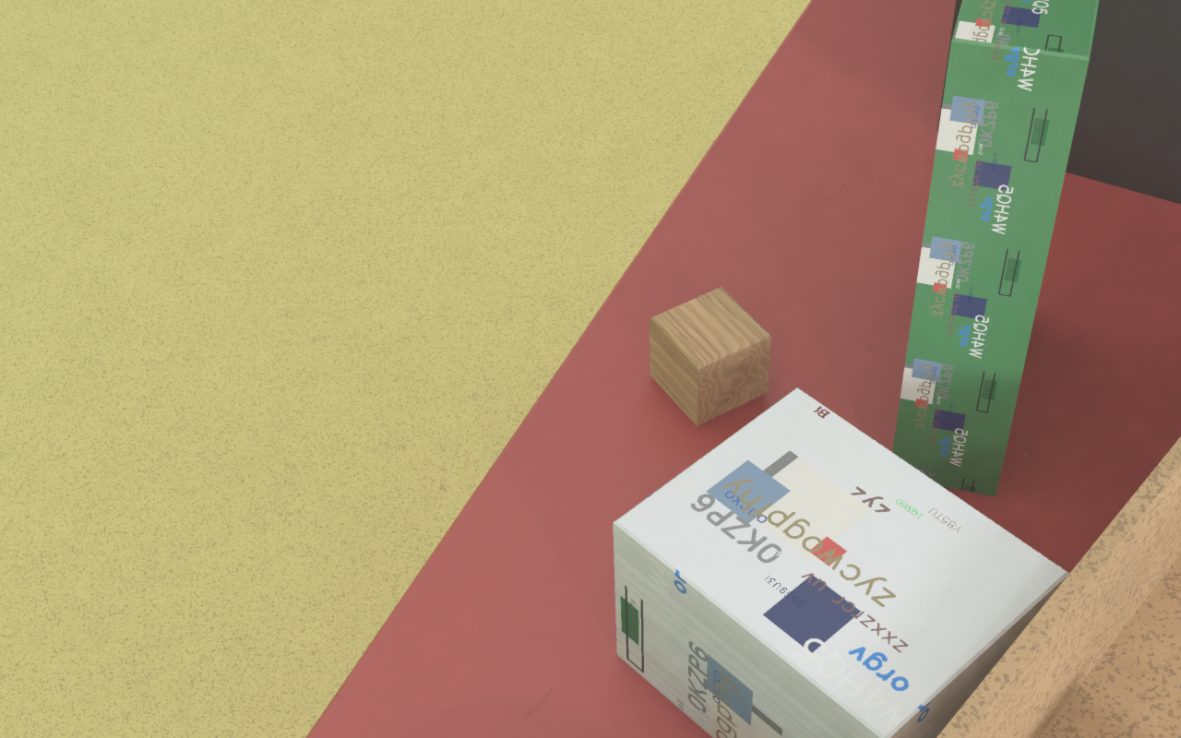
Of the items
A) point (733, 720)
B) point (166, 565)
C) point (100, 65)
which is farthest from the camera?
point (100, 65)

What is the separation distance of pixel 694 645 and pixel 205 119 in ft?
4.704

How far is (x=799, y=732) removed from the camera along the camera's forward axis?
463 millimetres

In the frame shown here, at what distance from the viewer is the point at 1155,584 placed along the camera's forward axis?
0.539 m

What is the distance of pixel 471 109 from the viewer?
180.1 centimetres

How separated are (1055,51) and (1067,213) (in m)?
0.241

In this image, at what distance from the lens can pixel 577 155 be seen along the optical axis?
1737 mm

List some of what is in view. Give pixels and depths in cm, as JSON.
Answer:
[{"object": "block", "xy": [709, 355], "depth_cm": 58.3}]

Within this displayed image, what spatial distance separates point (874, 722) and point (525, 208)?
1278 mm

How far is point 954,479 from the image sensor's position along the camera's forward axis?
0.572 m

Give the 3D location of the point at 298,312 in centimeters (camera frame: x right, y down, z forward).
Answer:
(-27.6, -5.4, 157.7)

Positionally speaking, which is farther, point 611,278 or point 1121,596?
point 611,278

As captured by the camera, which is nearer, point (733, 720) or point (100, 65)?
point (733, 720)

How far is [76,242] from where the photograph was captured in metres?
1.661

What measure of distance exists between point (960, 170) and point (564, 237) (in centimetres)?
117.0

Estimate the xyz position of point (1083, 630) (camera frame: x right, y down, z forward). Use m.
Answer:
(0.141, 0.075, 0.479)

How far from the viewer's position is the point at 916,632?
0.453 meters

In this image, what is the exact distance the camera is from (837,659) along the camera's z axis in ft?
1.469
